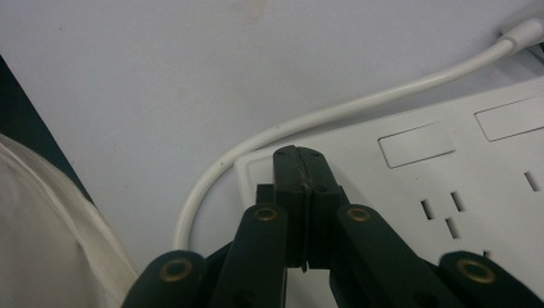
Give me the width of the white rectangular button @ (424, 143), please. [inches] Maybe 0.5 in.
How long is the white rectangular button @ (424, 143) at its longest point? [inches] Probably 1.1 in.
How far off is the white rectangular button @ (424, 143) from whoever took this picture? [inches] Approximately 4.7 in.
